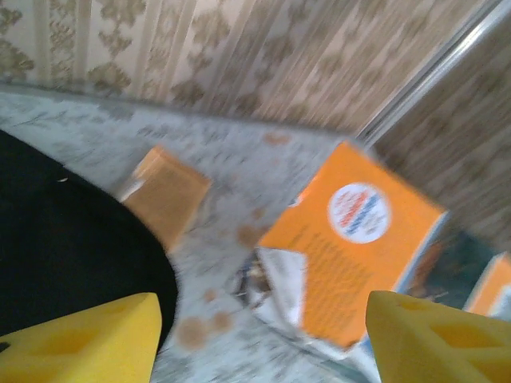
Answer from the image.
Where should a text box go to avoid covering the orange book, right or left?
=> Left.
Are both of these false from the camera's view: 'the orange book is right of the gripper' and 'the gripper is left of the orange book'?
=> No.
